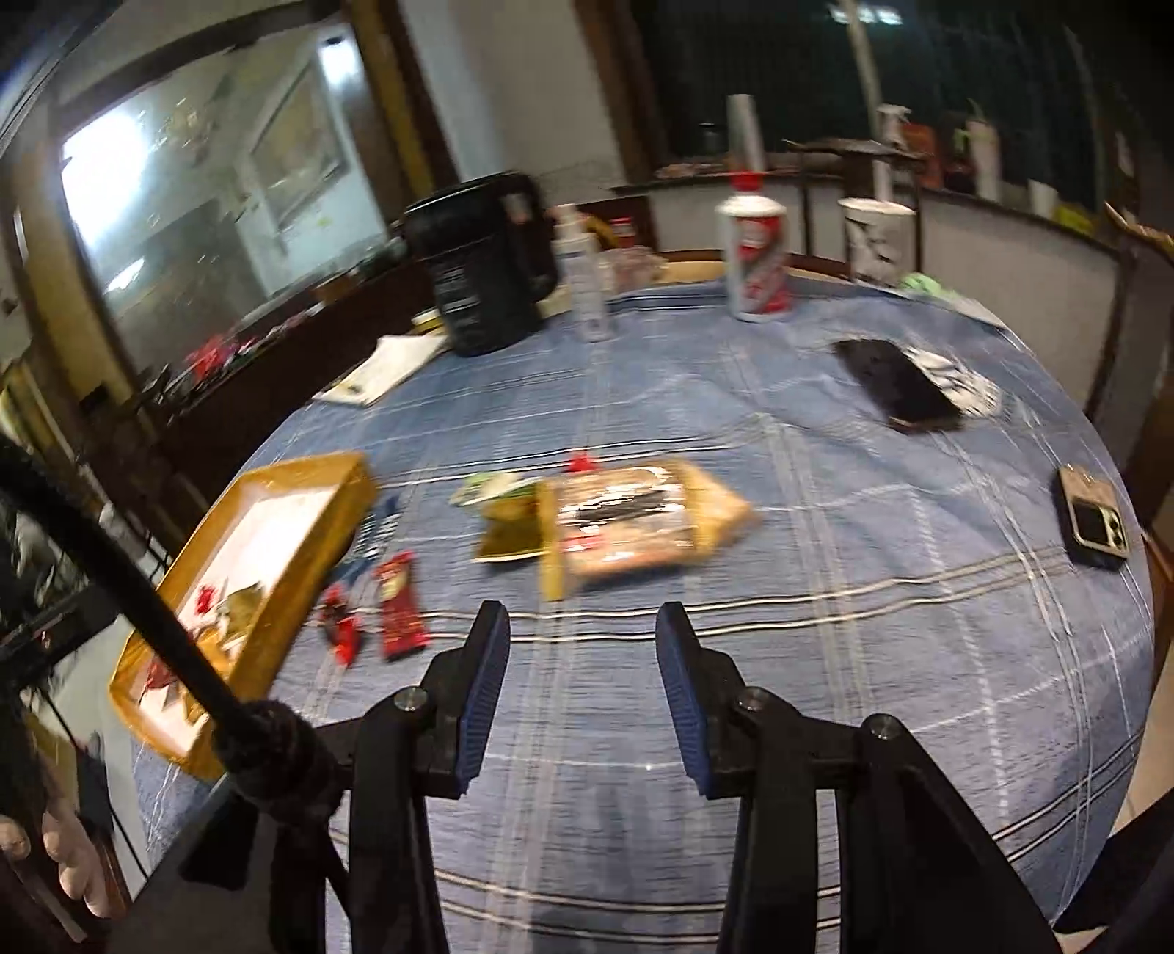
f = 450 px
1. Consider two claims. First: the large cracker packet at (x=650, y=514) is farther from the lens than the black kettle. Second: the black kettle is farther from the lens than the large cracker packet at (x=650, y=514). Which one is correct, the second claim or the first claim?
the second claim
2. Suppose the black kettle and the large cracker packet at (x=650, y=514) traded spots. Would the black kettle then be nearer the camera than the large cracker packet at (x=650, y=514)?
yes
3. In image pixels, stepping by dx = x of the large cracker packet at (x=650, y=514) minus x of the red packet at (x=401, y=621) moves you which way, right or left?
right
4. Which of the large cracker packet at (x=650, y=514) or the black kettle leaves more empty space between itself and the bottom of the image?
the black kettle
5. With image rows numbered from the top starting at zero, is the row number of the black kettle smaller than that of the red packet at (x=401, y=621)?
yes
